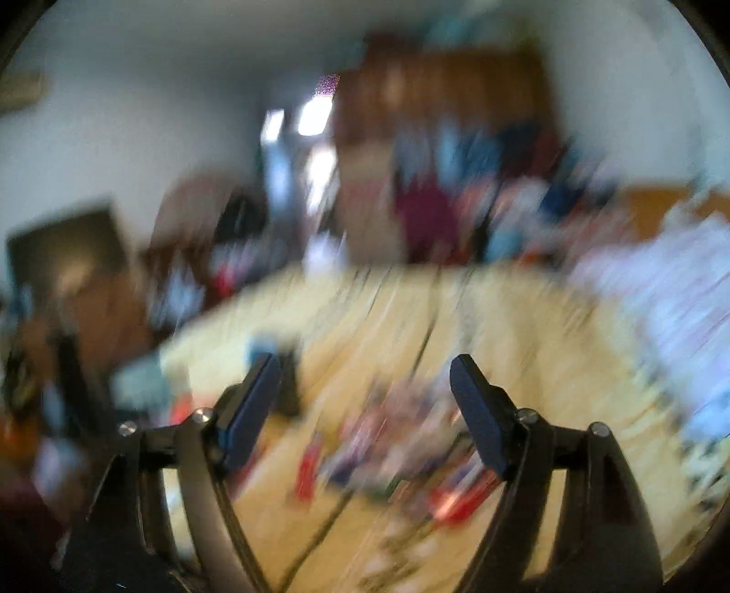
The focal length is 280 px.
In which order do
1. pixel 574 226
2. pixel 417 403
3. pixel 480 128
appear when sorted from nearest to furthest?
pixel 417 403
pixel 574 226
pixel 480 128

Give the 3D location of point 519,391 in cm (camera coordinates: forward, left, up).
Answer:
(58.4, -40.0, -25.2)

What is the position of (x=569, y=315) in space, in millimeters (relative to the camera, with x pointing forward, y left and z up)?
(747, -704, -86)

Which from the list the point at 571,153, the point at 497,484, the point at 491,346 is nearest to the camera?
the point at 497,484

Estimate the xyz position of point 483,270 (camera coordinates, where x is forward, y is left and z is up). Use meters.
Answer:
(1.708, -0.813, 0.131)

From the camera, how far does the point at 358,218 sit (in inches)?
76.51

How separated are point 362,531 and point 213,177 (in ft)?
8.845

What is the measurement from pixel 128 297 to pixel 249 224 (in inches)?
52.90

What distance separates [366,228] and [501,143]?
3.870 feet

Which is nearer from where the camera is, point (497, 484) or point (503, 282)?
point (497, 484)

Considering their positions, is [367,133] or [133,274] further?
[367,133]

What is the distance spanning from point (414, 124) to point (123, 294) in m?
2.325

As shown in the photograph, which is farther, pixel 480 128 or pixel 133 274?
pixel 480 128

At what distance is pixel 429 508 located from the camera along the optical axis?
1.123ft

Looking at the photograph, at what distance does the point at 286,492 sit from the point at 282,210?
258.2cm

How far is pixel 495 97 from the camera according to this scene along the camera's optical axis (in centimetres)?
163.0

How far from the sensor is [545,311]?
865 mm

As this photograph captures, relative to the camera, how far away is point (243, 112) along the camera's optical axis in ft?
7.982

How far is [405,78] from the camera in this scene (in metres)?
1.802

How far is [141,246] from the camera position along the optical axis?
1538 mm

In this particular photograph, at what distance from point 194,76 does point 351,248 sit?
7.484 ft

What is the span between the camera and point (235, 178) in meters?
2.446

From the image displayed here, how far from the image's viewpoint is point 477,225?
5.433ft
